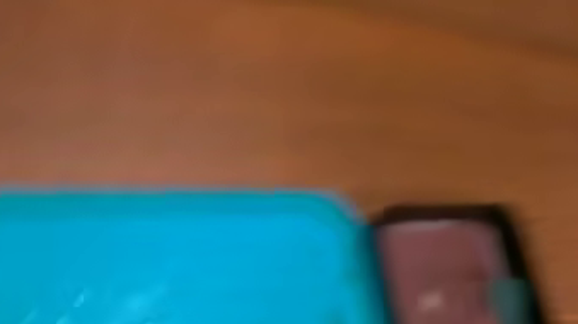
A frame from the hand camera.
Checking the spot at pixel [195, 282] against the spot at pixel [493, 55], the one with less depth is the spot at pixel [195, 282].
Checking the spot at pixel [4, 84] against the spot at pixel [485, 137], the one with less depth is the spot at pixel [4, 84].
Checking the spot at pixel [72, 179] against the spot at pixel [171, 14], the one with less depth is the spot at pixel [72, 179].
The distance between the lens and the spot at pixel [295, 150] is 51.3cm.
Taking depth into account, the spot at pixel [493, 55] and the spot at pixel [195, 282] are 50.6cm apart.
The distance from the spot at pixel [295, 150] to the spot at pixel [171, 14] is 16.7cm.
